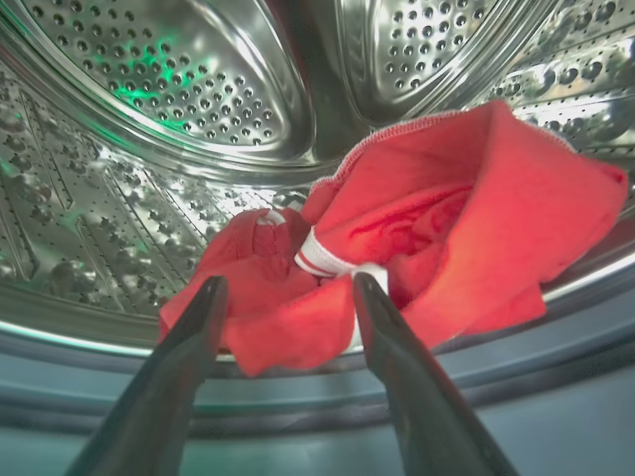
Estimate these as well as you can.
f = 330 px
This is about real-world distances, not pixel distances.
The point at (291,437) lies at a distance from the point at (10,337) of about 0.122 metres.
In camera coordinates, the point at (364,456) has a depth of 0.124 metres.
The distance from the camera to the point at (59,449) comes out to 0.104 metres.
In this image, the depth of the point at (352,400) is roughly 0.137 metres.
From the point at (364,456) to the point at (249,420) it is 0.047 metres.
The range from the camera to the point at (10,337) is 0.119 metres.
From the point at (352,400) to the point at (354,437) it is 0.013 metres.
